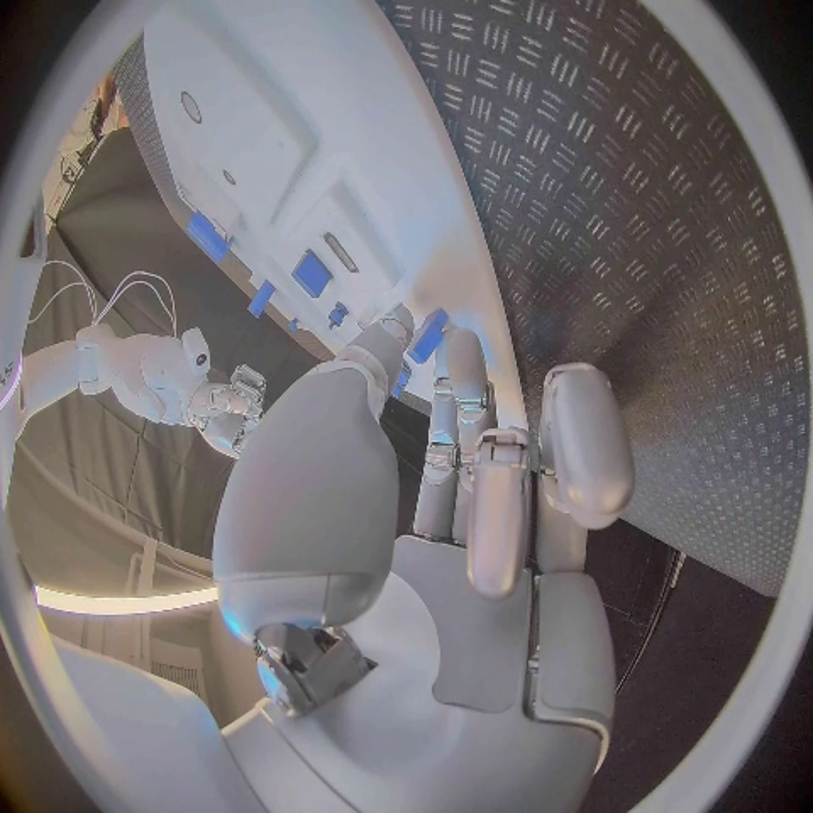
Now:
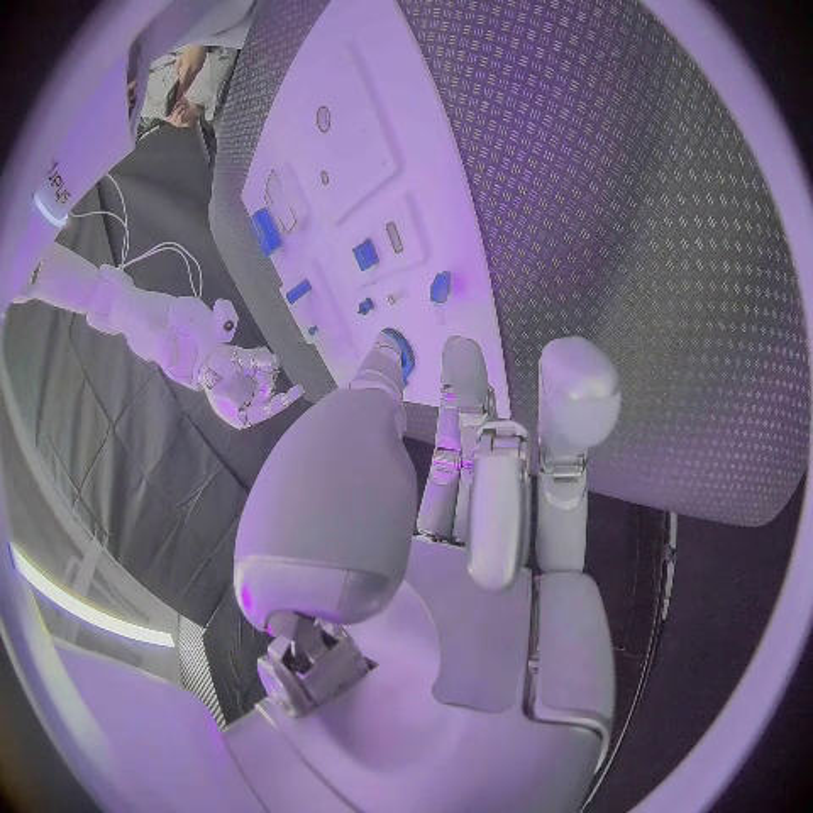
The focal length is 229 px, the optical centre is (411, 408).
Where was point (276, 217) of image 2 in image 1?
[212, 219]
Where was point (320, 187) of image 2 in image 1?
[231, 187]
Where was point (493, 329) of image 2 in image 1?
[507, 371]
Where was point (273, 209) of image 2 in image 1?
[204, 211]
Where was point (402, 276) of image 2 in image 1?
[369, 291]
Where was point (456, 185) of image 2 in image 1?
[421, 159]
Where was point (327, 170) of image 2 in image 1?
[227, 168]
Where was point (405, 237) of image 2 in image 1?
[353, 251]
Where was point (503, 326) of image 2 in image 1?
[522, 369]
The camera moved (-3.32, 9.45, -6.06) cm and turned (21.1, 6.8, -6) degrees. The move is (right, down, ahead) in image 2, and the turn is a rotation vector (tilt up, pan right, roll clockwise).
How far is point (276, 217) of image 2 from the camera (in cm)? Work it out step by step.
Match in image 1: (212, 219)
Lens distortion: too large to triangulate
Estimated depth ≈ 24.9 cm
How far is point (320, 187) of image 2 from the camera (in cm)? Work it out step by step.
Match in image 1: (231, 187)
Lens distortion: too large to triangulate
Estimated depth ≈ 19.3 cm
